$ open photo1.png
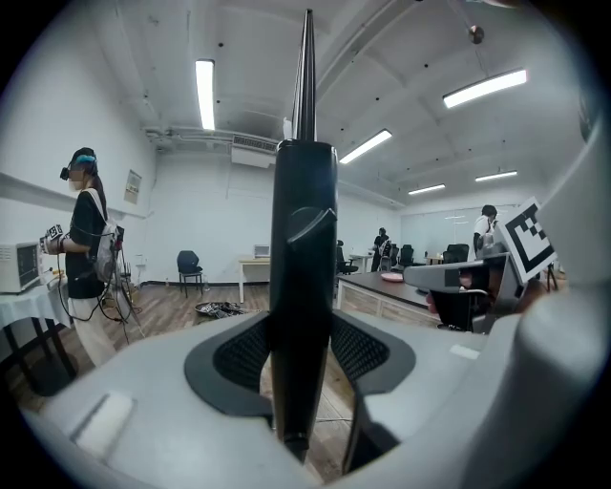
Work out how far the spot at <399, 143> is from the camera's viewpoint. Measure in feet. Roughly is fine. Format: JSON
{"answer_ft": 10}
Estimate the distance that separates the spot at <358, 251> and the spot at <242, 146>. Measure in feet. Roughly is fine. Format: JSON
{"answer_ft": 15}
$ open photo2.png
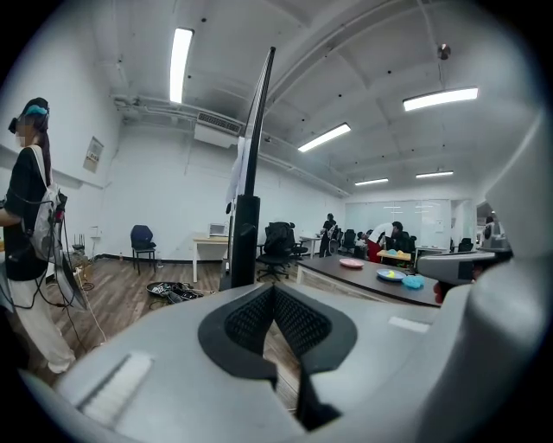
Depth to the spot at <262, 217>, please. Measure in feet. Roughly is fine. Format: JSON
{"answer_ft": 12}
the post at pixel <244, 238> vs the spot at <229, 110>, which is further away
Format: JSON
{"answer": "spot at <229, 110>"}
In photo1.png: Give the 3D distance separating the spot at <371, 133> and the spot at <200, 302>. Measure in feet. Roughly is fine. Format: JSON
{"answer_ft": 17}
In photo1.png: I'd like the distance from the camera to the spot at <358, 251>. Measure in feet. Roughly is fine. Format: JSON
{"answer_ft": 16}
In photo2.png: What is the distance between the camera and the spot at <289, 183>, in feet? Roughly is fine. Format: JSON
{"answer_ft": 14}
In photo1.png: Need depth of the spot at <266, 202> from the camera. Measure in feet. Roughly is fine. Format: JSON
{"answer_ft": 12}
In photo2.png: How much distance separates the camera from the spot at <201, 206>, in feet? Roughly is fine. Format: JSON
{"answer_ft": 9}
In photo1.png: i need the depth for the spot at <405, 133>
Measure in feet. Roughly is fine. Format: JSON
{"answer_ft": 8}
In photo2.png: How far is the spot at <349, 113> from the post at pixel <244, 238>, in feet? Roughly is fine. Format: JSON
{"answer_ft": 12}
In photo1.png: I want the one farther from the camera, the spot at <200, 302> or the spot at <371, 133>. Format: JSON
{"answer": "spot at <371, 133>"}
